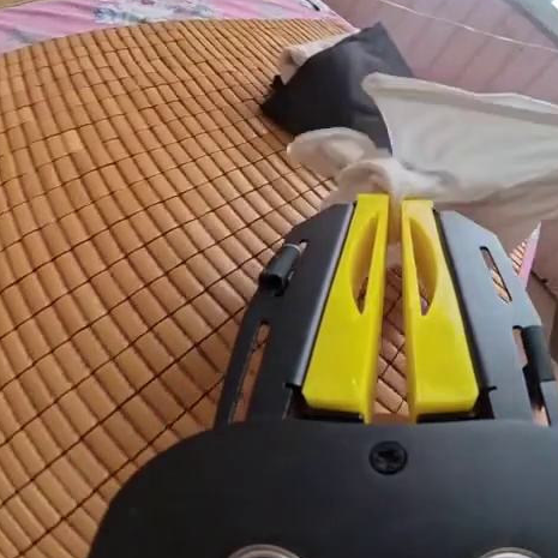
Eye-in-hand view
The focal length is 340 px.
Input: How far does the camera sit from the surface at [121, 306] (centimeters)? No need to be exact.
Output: Around 32cm.
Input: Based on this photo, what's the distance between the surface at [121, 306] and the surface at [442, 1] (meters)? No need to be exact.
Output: Around 1.43m.
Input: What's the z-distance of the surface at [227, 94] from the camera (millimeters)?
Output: Around 493mm.
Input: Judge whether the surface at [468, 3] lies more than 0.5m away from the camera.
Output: Yes.
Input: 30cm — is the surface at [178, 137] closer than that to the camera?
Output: No.
